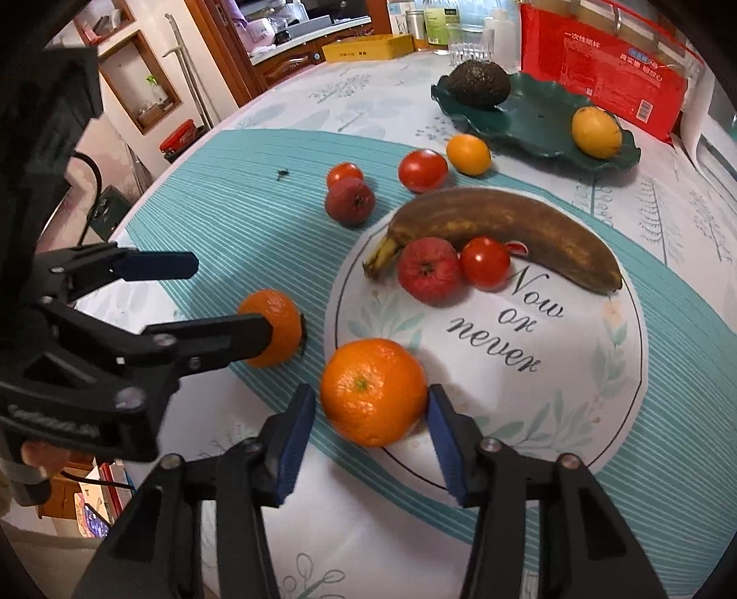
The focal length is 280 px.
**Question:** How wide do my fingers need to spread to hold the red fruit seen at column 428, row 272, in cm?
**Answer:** Approximately 3.2 centimetres

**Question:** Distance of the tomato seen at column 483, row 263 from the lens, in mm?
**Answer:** Approximately 131 millimetres

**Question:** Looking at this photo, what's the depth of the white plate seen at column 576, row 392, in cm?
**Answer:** Approximately 11.4 centimetres

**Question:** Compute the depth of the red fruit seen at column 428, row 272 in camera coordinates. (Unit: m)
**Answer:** Approximately 0.129 metres

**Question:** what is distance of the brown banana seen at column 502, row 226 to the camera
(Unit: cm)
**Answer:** Approximately 13.1 centimetres

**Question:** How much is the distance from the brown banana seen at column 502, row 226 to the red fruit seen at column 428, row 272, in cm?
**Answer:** Approximately 5.0 centimetres

